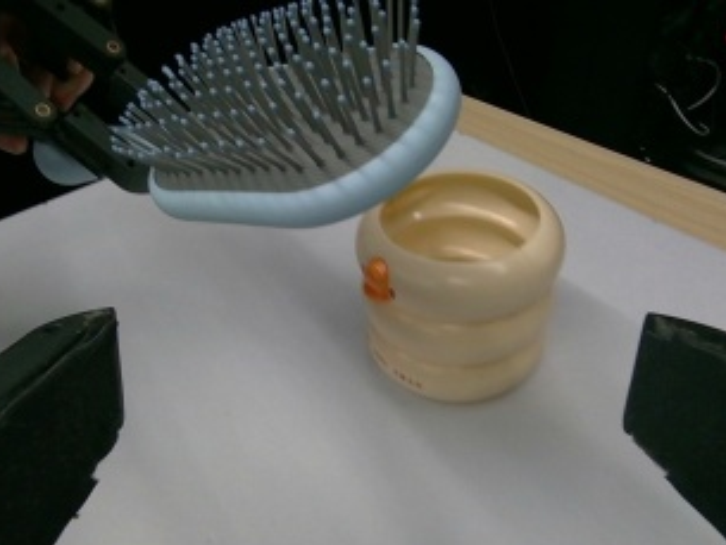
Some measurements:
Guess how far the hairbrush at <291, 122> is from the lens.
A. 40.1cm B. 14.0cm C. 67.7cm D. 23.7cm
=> B
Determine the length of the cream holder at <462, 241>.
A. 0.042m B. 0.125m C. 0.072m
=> B
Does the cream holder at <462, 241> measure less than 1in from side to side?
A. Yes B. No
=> B
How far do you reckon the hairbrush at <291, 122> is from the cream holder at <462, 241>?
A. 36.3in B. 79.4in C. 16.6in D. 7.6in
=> D
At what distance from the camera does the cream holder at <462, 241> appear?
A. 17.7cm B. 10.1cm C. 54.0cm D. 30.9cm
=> D
